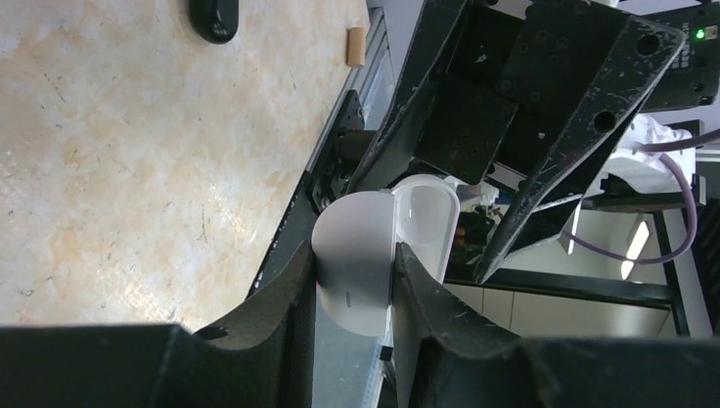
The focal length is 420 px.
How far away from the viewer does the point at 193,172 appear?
1.017 ft

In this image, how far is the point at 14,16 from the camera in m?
0.19

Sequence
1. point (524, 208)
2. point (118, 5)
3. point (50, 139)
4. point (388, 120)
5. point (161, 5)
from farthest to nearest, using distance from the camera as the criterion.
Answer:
point (161, 5)
point (118, 5)
point (50, 139)
point (388, 120)
point (524, 208)

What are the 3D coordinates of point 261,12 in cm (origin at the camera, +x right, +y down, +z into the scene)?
(-8.9, -17.4, 37.9)

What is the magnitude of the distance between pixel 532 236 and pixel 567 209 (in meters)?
0.02

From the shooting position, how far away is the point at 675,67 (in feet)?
0.75

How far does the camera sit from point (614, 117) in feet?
0.56

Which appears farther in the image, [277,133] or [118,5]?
[277,133]

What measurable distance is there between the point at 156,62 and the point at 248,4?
0.420ft

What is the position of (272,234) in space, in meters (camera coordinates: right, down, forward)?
(-0.089, 0.031, 0.431)

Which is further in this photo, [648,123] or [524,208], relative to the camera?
[648,123]

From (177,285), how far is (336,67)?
1.200 feet

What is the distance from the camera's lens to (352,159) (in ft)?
1.78

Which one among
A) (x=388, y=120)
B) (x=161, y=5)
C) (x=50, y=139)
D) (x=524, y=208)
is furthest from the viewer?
(x=161, y=5)

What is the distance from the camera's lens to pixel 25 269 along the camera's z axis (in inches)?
7.95

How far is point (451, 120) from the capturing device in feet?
0.74

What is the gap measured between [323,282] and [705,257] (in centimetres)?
513.4

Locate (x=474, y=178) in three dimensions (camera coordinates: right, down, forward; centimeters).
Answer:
(6.2, -1.4, 23.0)

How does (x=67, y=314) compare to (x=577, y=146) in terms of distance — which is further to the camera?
(x=67, y=314)

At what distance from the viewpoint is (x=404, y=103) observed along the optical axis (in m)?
0.19

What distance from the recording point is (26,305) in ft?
0.67

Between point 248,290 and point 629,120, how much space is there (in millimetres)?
329

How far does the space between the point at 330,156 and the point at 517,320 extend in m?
4.29
